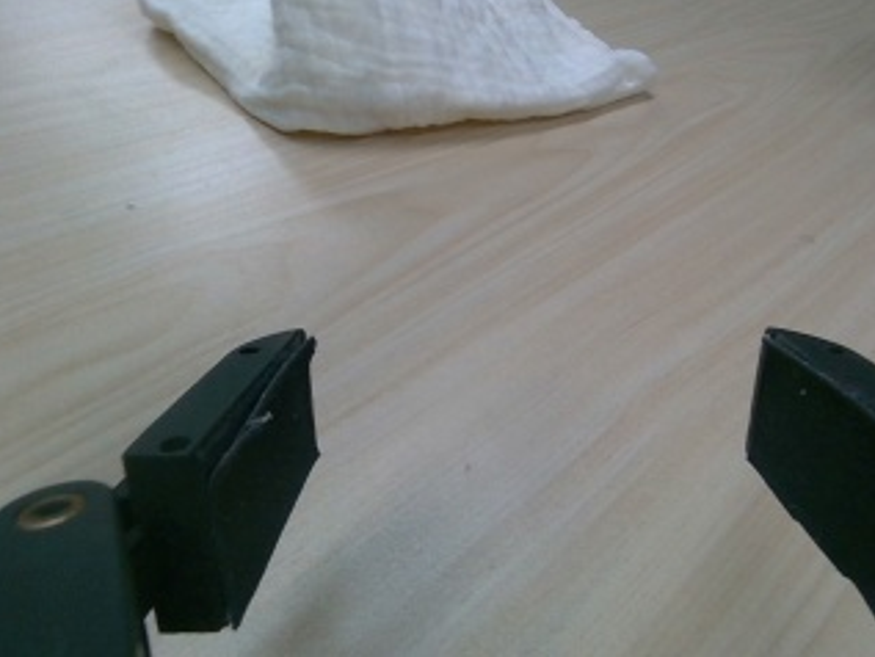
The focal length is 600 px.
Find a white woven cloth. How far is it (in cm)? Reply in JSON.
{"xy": [349, 64], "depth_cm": 21.4}
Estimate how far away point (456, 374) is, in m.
0.17
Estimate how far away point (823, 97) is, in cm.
32.4
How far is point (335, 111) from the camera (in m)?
0.22
